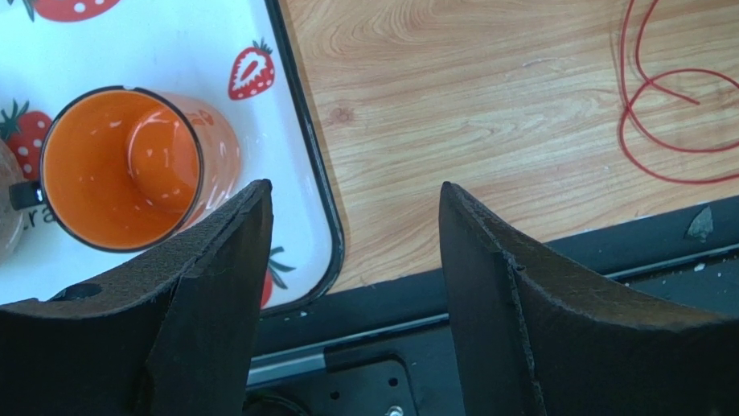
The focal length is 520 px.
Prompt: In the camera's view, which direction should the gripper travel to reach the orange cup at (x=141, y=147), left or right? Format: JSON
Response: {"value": "left"}

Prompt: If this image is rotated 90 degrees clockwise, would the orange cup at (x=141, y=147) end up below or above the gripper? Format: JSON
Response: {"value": "above"}

